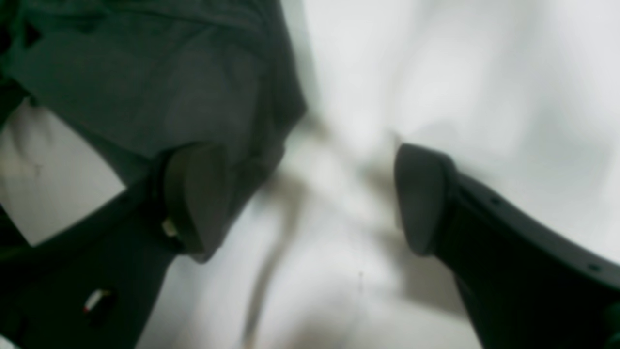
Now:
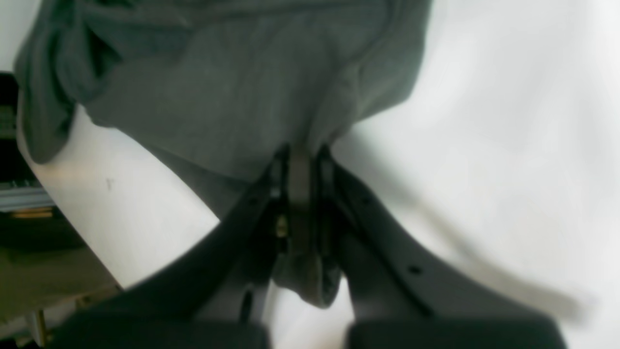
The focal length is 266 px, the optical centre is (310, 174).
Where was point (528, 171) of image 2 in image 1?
[371, 150]
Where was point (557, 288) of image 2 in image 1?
[389, 233]
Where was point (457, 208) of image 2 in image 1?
[328, 178]
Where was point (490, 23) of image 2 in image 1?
[350, 38]
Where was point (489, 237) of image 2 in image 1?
[349, 199]
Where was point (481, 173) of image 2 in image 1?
[343, 151]
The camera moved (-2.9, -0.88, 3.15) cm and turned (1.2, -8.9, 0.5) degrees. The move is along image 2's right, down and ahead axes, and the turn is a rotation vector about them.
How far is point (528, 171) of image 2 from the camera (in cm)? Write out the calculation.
In image 1: (371, 150)
Lens distortion: small
With the camera's turn undone = (371, 150) rotated by (-1.2, 8.9, -0.5) degrees = (416, 154)
Shift in x = 416 − 528 = -112 px
Pixels from centre = 416 − 310 = 106 px
Depth = (focal length × move right − pixels from centre × move ahead) / shift = (266 × (-2.9) − 106 × 3.15) / (-112) = (-771.4 − 333.9) / (-112) = -1105.3 / (-112) = 9.9 cm
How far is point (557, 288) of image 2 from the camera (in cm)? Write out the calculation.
In image 1: (389, 233)
Lens distortion: small
With the camera's turn undone = (389, 233) rotated by (-1.2, 8.9, -0.5) degrees = (438, 242)
Shift in x = 438 − 557 = -119 px
Pixels from centre = 438 − 310 = 128 px
Depth = (focal length × move right − pixels from centre × move ahead) / shift = (266 × (-2.9) − 128 × 3.15) / (-119) = (-771.4 − 403.2) / (-119) = -1174.6 / (-119) = 9.9 cm
